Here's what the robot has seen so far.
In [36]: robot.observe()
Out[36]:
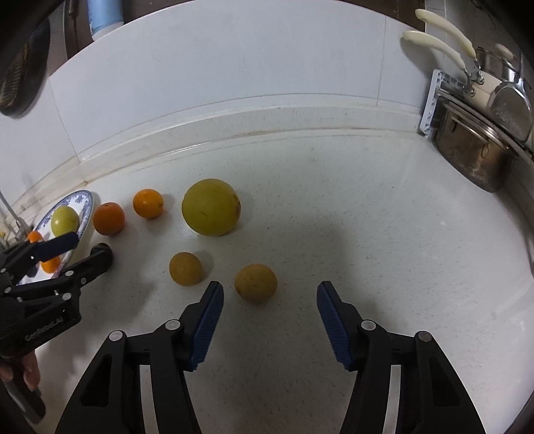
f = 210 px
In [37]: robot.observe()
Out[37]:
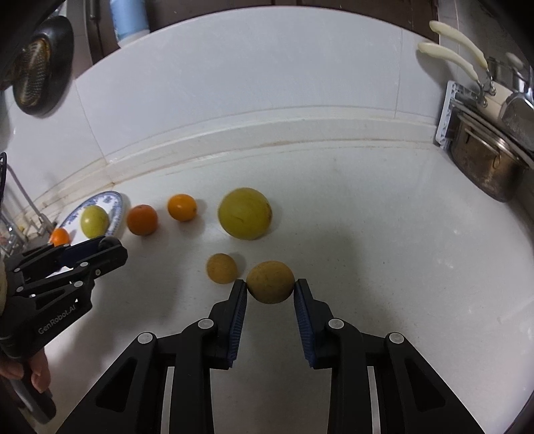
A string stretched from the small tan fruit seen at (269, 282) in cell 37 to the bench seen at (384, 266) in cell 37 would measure twelve centimetres.
